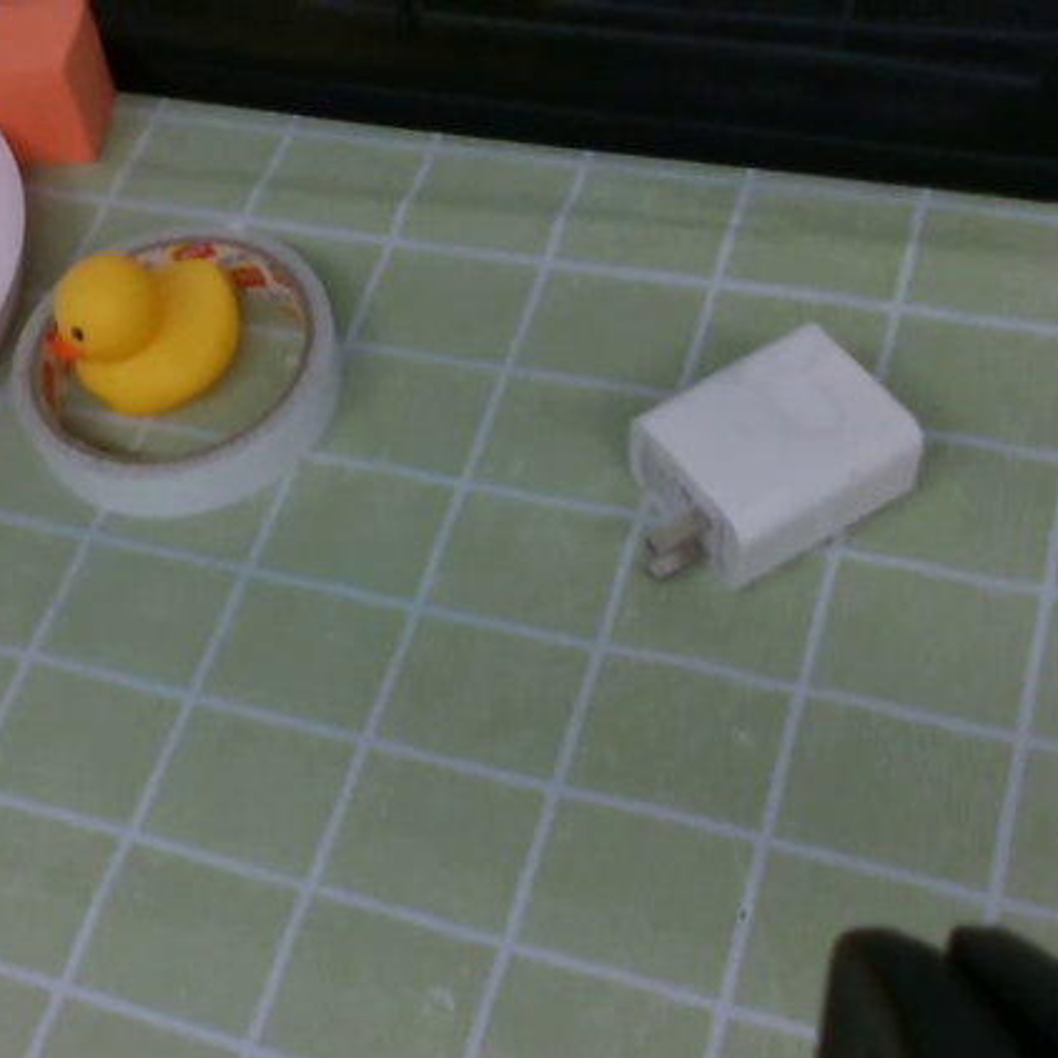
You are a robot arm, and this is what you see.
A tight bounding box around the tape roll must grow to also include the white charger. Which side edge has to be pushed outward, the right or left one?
Right

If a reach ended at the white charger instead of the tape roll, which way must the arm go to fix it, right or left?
Left

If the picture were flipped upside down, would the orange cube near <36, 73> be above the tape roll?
No

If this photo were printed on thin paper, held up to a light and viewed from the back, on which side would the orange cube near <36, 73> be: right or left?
Right

